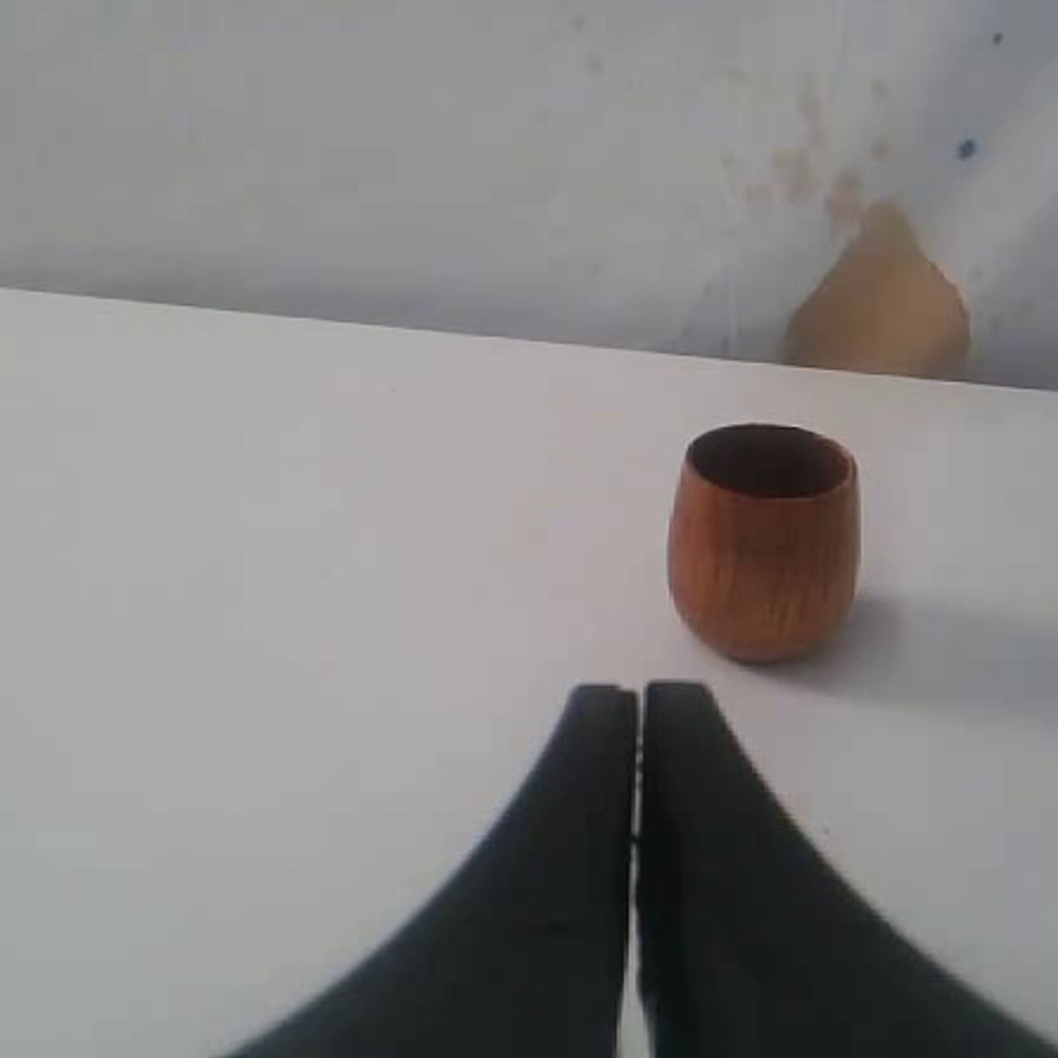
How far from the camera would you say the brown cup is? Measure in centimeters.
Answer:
42.5
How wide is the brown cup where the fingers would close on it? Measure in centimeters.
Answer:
7.2
